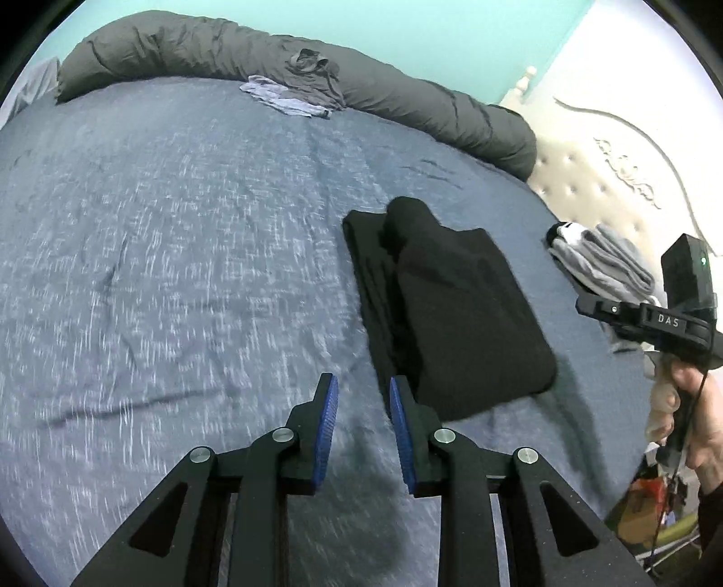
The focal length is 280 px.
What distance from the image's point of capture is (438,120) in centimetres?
75.9

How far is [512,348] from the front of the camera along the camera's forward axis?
21.6 cm

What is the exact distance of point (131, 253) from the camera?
0.568ft

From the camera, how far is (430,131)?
785 mm

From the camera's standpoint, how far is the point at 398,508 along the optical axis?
0.157m

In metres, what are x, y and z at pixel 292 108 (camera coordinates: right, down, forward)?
(-0.160, -0.449, 0.497)

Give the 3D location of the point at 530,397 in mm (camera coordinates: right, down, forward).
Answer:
(202, 108, 280)

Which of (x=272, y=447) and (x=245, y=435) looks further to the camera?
(x=245, y=435)

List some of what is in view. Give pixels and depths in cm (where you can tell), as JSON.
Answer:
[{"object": "cream tufted headboard", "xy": [601, 180]}, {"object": "bed", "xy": [180, 225], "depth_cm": 21.2}, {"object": "mint-green wall", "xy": [406, 27]}]

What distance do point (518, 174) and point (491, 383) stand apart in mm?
1104

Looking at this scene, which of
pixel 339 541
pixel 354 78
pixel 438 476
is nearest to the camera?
pixel 438 476

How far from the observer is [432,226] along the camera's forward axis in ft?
0.790

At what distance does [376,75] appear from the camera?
0.645 metres

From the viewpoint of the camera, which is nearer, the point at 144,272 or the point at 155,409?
the point at 155,409

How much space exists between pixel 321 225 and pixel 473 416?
251 millimetres

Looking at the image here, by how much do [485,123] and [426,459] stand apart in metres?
1.096

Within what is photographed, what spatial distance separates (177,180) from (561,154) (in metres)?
1.269

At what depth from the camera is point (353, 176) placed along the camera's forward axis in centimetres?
39.5
